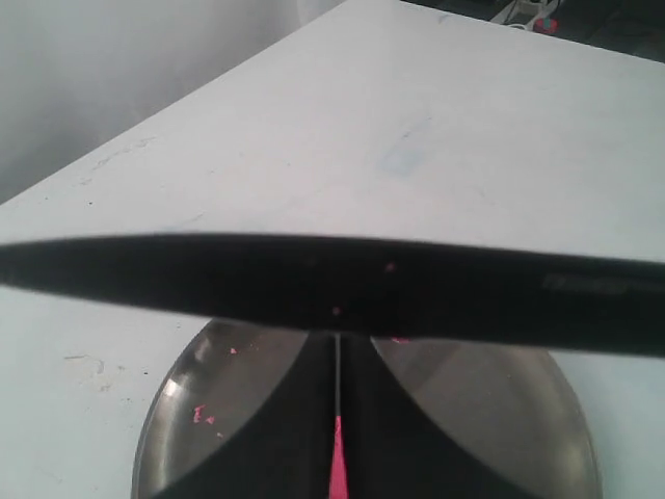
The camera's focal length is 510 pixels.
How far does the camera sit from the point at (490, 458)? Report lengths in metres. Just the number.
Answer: 0.296
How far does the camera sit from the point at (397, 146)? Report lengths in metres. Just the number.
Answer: 0.533
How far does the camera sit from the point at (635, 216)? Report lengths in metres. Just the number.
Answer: 0.427
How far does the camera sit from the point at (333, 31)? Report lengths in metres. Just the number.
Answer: 0.742
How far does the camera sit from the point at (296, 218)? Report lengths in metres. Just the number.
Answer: 0.465
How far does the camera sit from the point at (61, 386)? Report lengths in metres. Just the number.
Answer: 0.359
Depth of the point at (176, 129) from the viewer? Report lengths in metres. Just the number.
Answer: 0.589
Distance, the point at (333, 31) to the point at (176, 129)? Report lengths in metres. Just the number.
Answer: 0.291
